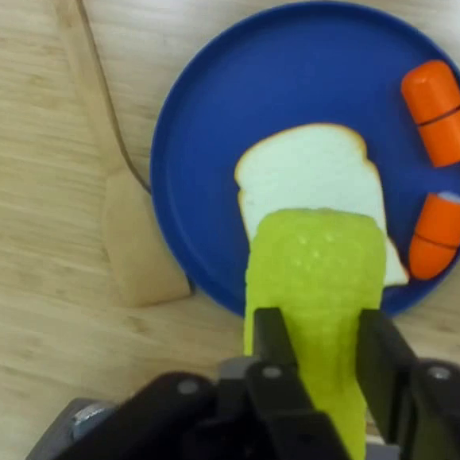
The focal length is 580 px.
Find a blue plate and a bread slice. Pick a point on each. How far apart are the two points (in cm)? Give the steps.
Blue plate: pixel (307, 65), depth ≈ 41.5 cm
Bread slice: pixel (303, 170), depth ≈ 41.8 cm
Offset across the image ≈ 7.4 cm
Depth offset = 41.8 - 41.5 = 0.3 cm
Straight-line distance = √(offset across the image² + depth offset²) = √(7.4² + 0.3²) = 7.4 cm
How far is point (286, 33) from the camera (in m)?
0.407
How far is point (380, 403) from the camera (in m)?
0.155
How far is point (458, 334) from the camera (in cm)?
46.7
